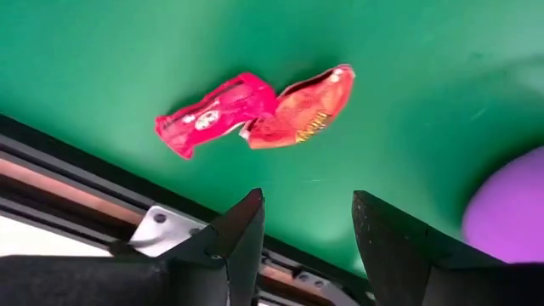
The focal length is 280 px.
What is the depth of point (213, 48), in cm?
17.6
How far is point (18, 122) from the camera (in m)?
0.188
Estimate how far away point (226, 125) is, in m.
0.184
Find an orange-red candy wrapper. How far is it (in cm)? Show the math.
Position in the image: (312, 100)
Endpoints: (250, 146), (354, 74)
Span in the image = sqrt((354 - 250)**2 + (146 - 74)**2) = 126 px
Physical span ~ 8.3 cm
Depth = focal length * physical span / span in the image = 280 * 8.3 / 126 = 18.4 cm
